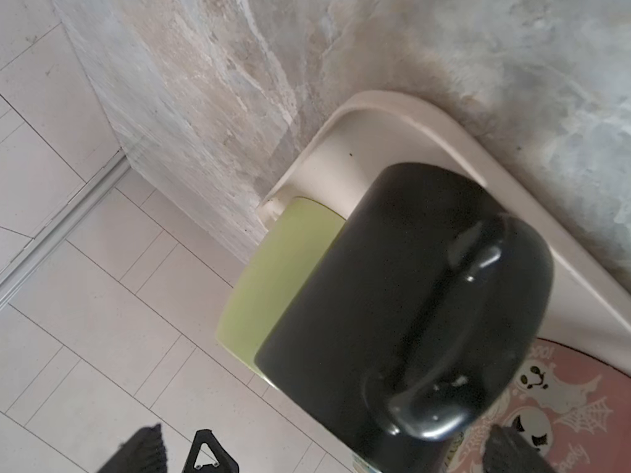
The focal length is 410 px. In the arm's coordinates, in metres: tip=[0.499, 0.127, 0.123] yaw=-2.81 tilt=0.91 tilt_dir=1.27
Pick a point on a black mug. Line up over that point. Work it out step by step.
Black mug: at (395, 348)
Where the gripper would land: (532, 126)
Gap right in the image ≈ 0.003 m
Gap up in the image ≈ -0.038 m
Image right, in the arm's axes = (cos(yaw), sin(yaw)) = (cos(-2.81), sin(-2.81)) = (-0.946, -0.326)
Image up, in the arm's axes = (-sin(yaw), cos(yaw)) = (0.326, -0.946)
Move = gap right × image right + gap up × image up = 0.003 × (-0.946, -0.326) + (-0.038) × (0.326, -0.946) = (-0.015, 0.035) m
Target = tip + move = (0.499, 0.127) + (-0.015, 0.035) = (0.484, 0.162) m
Distance to move = √((-0.015)² + 0.035²) = 0.038 m
Already lined up (within 0.02 m)? 0.038 ≥ 0.02, so no
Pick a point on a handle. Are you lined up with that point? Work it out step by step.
Handle: at (465, 346)
Where the gripper would land: (532, 126)
Gap right in the image ≈ 0.016 m (as if seen from straight overhead; perspective puts the point's pixel left of the landing spot)
Gap up in the image ≈ -0.014 m
Image right, in the arm's axes = (cos(yaw), sin(yaw)) = (cos(-2.81), sin(-2.81)) = (-0.946, -0.326)
Image up, in the arm's axes = (-sin(yaw), cos(yaw)) = (0.326, -0.946)
Move = gap right × image right + gap up × image up = 0.016 × (-0.946, -0.326) + (-0.014) × (0.326, -0.946) = (-0.020, 0.008) m
Target = tip + move = (0.499, 0.127) + (-0.020, 0.008) = (0.479, 0.135) m
Distance to move = √((-0.020)² + 0.008²) = 0.022 m
Lined up (within 0.02 m)? 0.022 ≥ 0.02, so no
